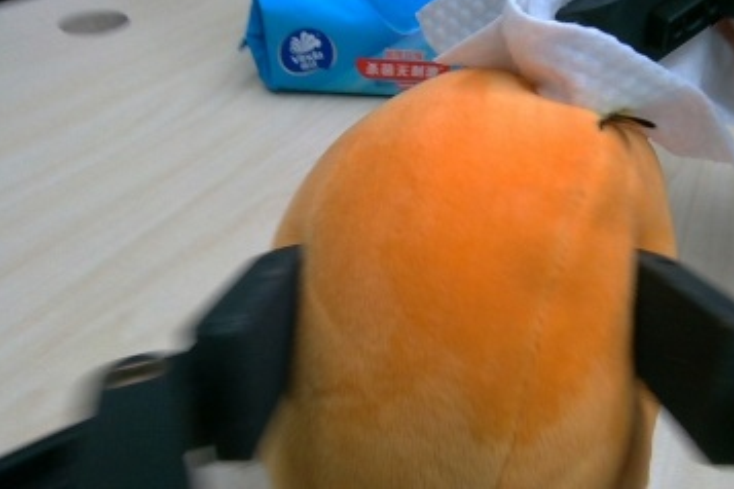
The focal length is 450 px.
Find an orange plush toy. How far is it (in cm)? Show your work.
Pixel: (478, 208)
Edges: (302, 273), (633, 296)
Size in the image = √((633 - 302)² + (296 - 273)²) = 332 px
True size ≈ 6.1 cm
Distance = focal length · true size / size in the image = 450 · 6.1 / 332 = 8.3 cm
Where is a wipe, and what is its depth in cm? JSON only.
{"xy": [500, 31], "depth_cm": 8.8}
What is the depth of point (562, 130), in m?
0.084
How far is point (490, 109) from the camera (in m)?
0.085
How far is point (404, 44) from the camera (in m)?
0.281
